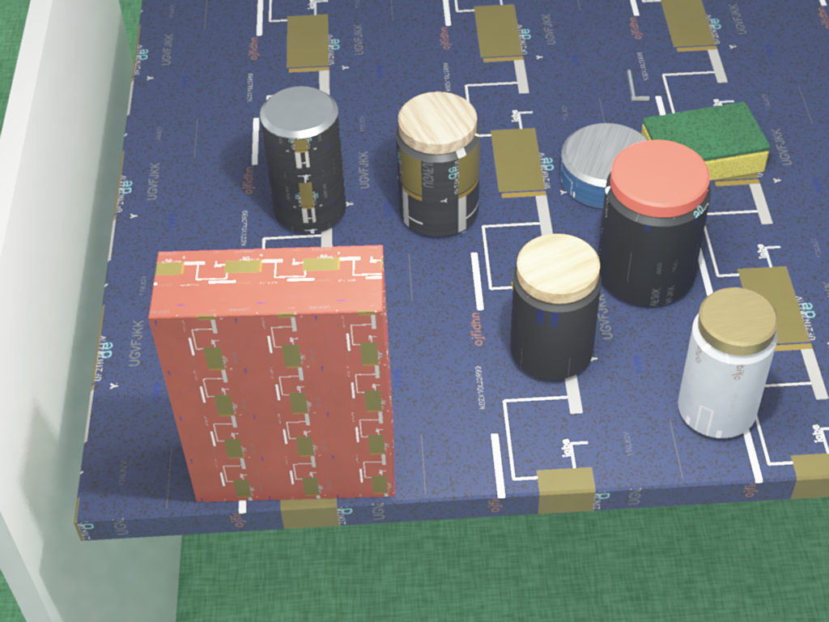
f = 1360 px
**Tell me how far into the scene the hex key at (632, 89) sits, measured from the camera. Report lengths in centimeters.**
It's about 133.5 cm away.

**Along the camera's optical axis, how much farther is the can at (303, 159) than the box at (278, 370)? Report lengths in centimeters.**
The can at (303, 159) sits 23.1 cm further back.

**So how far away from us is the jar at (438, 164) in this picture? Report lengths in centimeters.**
The camera is 114.2 cm from the jar at (438, 164).

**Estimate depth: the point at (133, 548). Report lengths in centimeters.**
147.5 cm, roughly.

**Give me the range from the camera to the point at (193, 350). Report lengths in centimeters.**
Around 89.9 cm.

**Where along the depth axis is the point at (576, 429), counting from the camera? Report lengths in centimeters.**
The point at (576, 429) sits about 107.2 cm away.

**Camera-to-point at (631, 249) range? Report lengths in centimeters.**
Looks like 110.4 cm.

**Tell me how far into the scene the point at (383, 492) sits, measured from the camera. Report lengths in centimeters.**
Looks like 103.0 cm.

